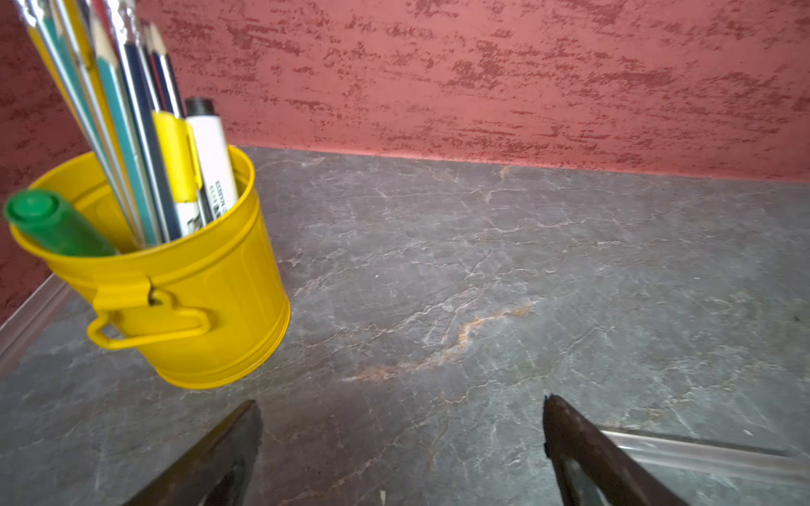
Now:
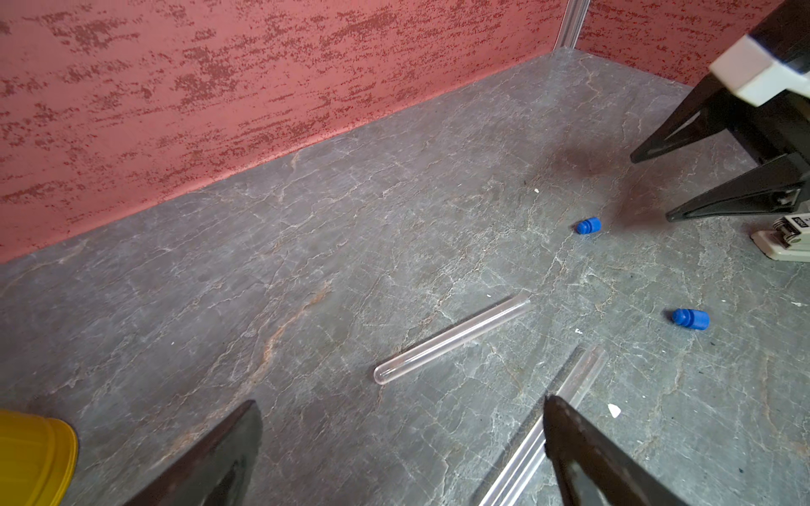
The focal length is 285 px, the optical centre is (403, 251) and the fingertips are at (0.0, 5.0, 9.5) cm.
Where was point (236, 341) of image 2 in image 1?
[433, 307]
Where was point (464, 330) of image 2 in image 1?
[714, 458]
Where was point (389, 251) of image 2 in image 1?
[604, 306]
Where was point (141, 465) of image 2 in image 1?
[334, 371]
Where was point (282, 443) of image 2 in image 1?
[471, 444]
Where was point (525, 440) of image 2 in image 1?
out of view
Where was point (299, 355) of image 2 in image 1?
[496, 360]
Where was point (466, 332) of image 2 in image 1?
[718, 461]
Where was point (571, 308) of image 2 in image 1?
out of view
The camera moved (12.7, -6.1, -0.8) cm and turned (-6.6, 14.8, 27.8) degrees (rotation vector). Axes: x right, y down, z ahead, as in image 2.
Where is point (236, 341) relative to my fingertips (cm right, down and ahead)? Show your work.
Match in image 1: (433, 307)
Lens distortion: small
Corrected for the turn = (433, 307) rotated by (6.6, -14.8, -27.8) degrees = (376, 272)
Disparity in x = 376 − 236 = 140 px
Pixels from centre = 376 − 403 = -27 px
Depth = (focal length × move right − pixels from centre × move ahead) / disparity = (285 × 12.7 − (-27) × (-0.8)) / 140 = (3619.5 − 21.6) / 140 = 3597.9 / 140 = 25.7 cm
Right of the camera ≈ -15.1 cm
Down from the camera ≈ 7.6 cm
From the fingertips = (right, down, depth) − fingertips = (-15.1, 7.6, 25.7) − (0.0, 5.0, 9.5) = (-15.1, 2.6, 16.2) cm
Between the fingers? no
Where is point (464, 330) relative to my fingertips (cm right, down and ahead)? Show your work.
Match in image 1: (714, 458)
Lens distortion: small
Corrected for the turn = (714, 458) rotated by (6.6, -14.8, -27.8) degrees = (615, 267)
Disparity in x = 615 − 464 = 151 px
Pixels from centre = 615 − 403 = 212 px
Depth = (focal length × move right − pixels from centre × move ahead) / disparity = (285 × 12.7 − 212 × (-0.8)) / 151 = (3619.5 − (-169.6)) / 151 = 3789.1 / 151 = 25.1 cm
Right of the camera ≈ 5.4 cm
Down from the camera ≈ 6.5 cm
From the fingertips = (right, down, depth) − fingertips = (5.4, 6.5, 25.1) − (0.0, 5.0, 9.5) = (5.4, 1.5, 15.6) cm
Between the fingers? no
